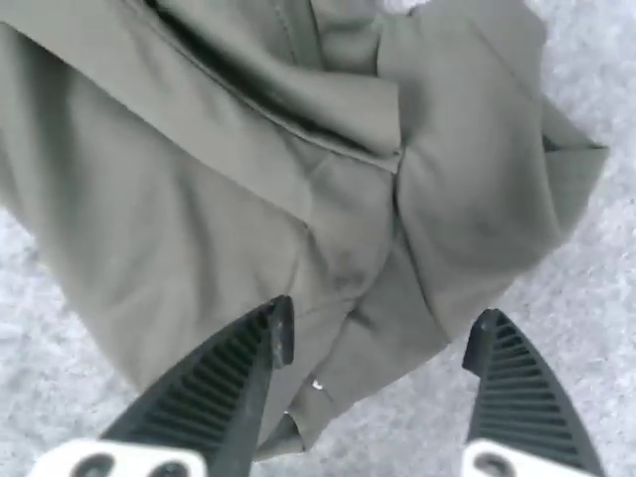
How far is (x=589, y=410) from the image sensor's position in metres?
0.231

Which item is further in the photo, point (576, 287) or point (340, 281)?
point (576, 287)

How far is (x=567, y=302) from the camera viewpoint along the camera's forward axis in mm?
212

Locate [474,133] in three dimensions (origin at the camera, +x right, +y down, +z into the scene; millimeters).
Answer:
(57, -35, 159)

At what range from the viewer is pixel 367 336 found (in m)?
0.182

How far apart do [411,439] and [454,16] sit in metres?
0.188

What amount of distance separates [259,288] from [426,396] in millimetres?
107

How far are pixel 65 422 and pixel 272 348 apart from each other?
0.437 ft

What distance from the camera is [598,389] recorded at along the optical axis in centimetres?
22.8

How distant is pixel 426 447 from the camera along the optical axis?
0.221 m

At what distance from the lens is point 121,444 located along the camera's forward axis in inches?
2.66

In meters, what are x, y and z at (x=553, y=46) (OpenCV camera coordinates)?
(0.095, -0.075, 0.180)

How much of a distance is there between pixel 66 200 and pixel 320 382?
12.4 centimetres

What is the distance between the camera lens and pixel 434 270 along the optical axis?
0.536 ft

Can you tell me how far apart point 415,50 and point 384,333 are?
0.111m

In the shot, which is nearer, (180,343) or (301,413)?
(180,343)

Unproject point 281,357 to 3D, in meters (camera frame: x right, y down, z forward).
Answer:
(-0.008, 0.031, 0.112)

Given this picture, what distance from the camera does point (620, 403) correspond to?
0.233 m

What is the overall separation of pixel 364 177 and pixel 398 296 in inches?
1.85

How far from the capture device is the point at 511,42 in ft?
0.578

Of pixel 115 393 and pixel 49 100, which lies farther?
pixel 115 393
